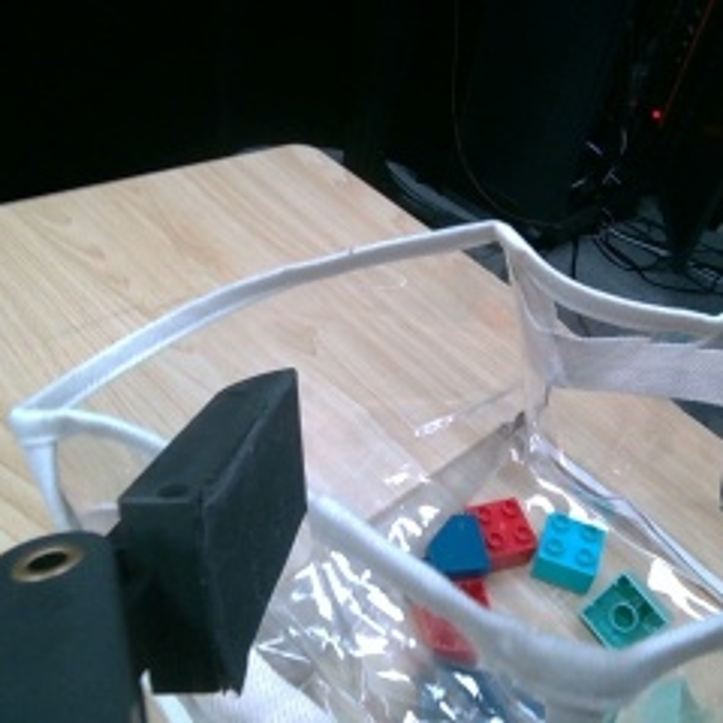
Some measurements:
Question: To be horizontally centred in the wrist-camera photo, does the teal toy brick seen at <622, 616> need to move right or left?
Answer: left

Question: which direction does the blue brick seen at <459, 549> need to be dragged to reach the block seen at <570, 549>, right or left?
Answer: right

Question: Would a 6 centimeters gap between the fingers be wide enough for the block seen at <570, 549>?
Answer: yep

